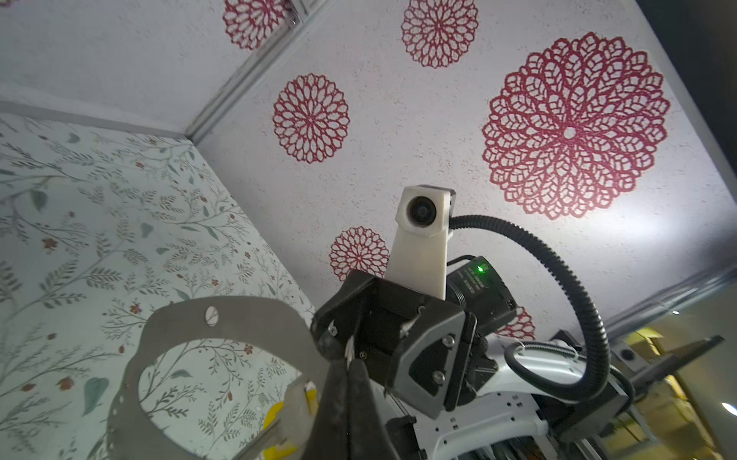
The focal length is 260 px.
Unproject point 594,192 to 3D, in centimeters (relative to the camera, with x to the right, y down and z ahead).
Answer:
(59.9, -7.9, 62.2)

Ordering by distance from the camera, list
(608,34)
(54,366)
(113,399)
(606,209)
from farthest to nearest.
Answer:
(606,209), (608,34), (113,399), (54,366)

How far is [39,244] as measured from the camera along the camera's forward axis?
290 mm

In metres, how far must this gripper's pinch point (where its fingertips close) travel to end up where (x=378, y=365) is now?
0.103

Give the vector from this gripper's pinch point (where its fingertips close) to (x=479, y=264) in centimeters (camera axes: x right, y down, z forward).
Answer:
(13.3, -1.6, 16.2)

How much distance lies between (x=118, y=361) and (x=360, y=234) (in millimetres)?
538

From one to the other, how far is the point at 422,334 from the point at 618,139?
78.1cm

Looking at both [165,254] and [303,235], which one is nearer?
[165,254]

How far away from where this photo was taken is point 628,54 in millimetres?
559

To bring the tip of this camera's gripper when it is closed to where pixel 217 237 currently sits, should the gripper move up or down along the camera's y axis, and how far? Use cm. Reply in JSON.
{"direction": "up", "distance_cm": 3.2}

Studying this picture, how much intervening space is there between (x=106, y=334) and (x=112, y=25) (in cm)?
42.2

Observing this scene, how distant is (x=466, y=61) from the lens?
60.7cm

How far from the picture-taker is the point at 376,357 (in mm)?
188

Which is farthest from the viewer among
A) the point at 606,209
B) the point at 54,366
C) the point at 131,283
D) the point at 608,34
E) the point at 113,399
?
the point at 606,209

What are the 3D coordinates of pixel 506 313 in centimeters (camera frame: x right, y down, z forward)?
(14.5, 7.3, 23.4)

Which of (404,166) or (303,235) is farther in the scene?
(303,235)

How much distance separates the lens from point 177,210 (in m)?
0.491

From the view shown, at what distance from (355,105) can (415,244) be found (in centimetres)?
55.6

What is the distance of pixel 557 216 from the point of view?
644 mm

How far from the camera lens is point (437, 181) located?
0.669 meters

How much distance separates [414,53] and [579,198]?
0.521m

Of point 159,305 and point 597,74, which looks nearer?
point 159,305

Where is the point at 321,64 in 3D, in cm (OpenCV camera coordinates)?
(-6.2, -38.7, 65.5)

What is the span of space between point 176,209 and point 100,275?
190 millimetres

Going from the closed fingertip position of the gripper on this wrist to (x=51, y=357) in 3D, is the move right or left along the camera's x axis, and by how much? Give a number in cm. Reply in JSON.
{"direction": "left", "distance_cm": 28.4}

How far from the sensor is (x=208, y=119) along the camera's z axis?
2.264 feet

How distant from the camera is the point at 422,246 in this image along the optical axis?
0.643 ft
